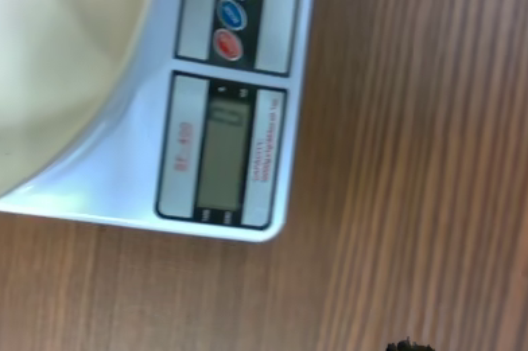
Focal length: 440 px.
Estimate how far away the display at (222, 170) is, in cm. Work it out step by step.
Real size: about 5.1 cm
Endpoints: (218, 208), (231, 100)
Size in pixels = sqrt((231 - 218)^2 + (208 - 100)^2) = 109 px
Depth = focal length * real size / size in pixels = 440 * 5.1 / 109 = 20.6 cm
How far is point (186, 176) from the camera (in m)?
0.202
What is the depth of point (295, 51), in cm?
20.7
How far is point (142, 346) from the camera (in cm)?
22.4
